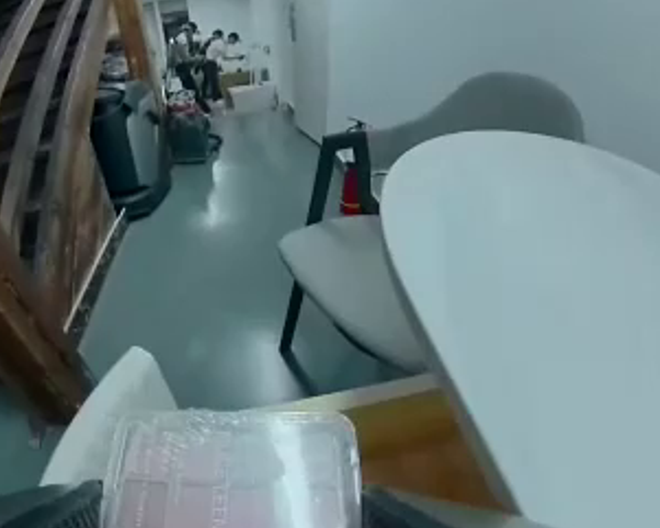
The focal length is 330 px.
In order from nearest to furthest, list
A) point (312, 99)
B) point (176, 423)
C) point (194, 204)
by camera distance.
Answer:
point (176, 423)
point (194, 204)
point (312, 99)

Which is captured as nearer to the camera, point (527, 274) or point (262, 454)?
point (262, 454)

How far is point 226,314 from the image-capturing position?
3.830 feet

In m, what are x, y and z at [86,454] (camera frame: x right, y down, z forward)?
(-0.107, 0.086, 0.106)

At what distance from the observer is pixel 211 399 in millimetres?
865

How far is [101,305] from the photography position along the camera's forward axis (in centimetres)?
112.1

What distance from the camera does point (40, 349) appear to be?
54.9 cm

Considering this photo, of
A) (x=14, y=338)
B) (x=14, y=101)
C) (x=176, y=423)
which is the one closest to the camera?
(x=176, y=423)

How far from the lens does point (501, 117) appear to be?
692mm

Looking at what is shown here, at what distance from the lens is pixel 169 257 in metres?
1.430

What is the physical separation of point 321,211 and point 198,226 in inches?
42.89

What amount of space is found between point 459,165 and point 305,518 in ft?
0.765

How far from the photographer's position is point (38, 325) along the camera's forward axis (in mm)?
558

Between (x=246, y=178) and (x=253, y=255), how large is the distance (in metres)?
0.965

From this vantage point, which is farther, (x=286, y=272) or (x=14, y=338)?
(x=286, y=272)

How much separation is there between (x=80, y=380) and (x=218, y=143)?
2.620 m

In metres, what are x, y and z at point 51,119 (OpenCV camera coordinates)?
(-1.100, -0.677, 1.046)

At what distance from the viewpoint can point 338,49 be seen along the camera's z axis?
6.527ft

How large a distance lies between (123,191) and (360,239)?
4.906 feet

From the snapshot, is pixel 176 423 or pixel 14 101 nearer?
pixel 176 423

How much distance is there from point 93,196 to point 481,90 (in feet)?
4.804

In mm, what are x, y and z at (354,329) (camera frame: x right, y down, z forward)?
(42, 108, 554)

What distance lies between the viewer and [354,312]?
0.577 meters
